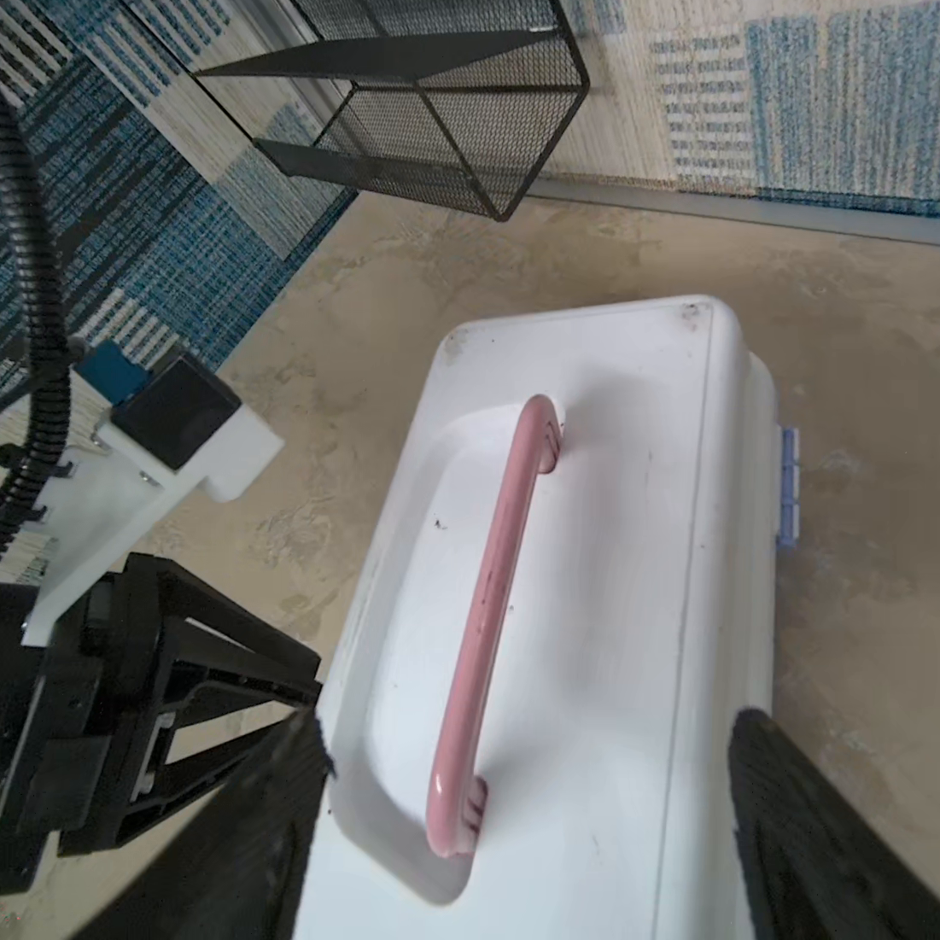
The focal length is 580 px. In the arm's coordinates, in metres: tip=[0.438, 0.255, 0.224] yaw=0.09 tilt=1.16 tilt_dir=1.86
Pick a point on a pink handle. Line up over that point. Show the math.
Pink handle: pixel (452, 806)
Spot straight below the gripper: (646, 802)
Gap right in the picture: about -0.046 m
Gap up in the picture: about -0.001 m
Picture right, in the arm's axes = (cos(yaw), sin(yaw)) = (cos(0.09), sin(0.09)) = (0.996, 0.090)
Picture up, in the arm's axes = (-sin(yaw), cos(yaw)) = (-0.090, 0.996)
Move = gap right * picture right + gap up * picture up = -0.046 * (0.996, 0.090) + (-0.001) * (-0.090, 0.996) = (-0.046, -0.005) m
Target = tip + move = (0.438, 0.255) + (-0.046, -0.005) = (0.392, 0.250) m
Distance to move = sqrt((-0.046)^2 + (-0.005)^2) = 0.046 m
Lined up already (within 0.02 m)? 0.046 >= 0.02, so no
